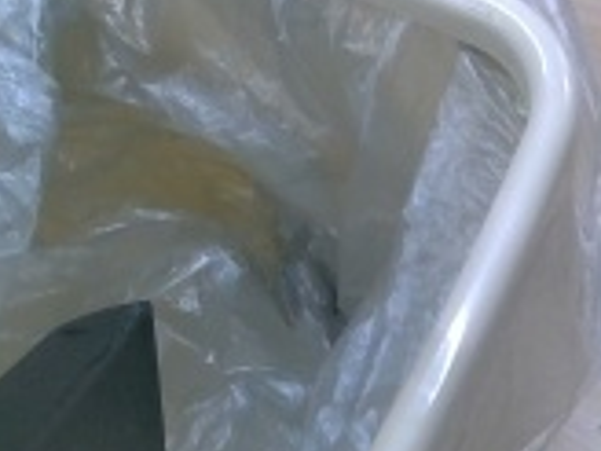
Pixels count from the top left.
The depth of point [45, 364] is 8.4 cm.
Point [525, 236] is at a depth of 12.9 cm.
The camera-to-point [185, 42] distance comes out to 19.5 cm.
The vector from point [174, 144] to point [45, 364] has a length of 12.8 cm.
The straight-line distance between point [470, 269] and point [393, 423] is 2.8 cm.
